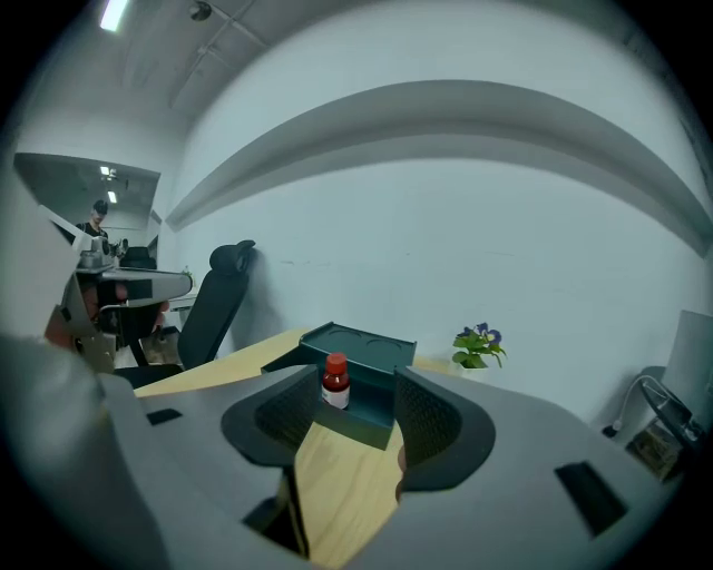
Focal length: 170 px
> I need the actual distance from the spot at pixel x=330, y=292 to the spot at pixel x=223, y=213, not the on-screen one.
Approx. 37.9 inches
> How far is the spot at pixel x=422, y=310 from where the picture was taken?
Approx. 18.0 inches
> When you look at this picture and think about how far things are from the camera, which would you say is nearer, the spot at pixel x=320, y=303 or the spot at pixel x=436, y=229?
The spot at pixel x=436, y=229
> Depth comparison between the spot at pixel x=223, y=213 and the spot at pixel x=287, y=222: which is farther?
The spot at pixel x=223, y=213
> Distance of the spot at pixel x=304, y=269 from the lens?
Approx. 24.3 inches
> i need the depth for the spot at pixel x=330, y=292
Approx. 22.8 inches
